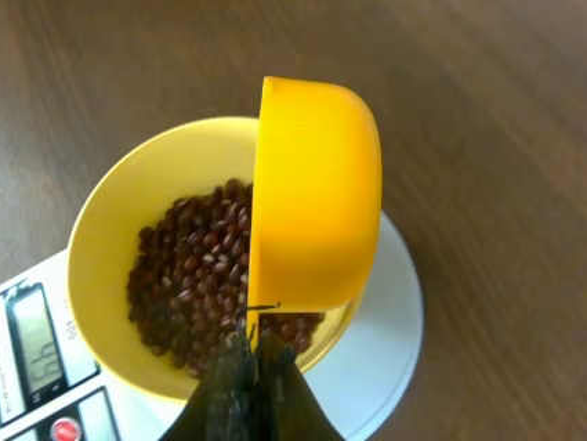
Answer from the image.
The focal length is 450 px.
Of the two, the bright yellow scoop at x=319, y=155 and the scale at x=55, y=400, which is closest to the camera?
The bright yellow scoop

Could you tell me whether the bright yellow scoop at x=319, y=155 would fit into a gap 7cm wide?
Yes

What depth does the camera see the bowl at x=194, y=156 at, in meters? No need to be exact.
0.22m

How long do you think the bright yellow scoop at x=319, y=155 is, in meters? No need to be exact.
0.06m

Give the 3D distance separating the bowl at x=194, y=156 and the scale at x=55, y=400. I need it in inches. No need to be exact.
5in

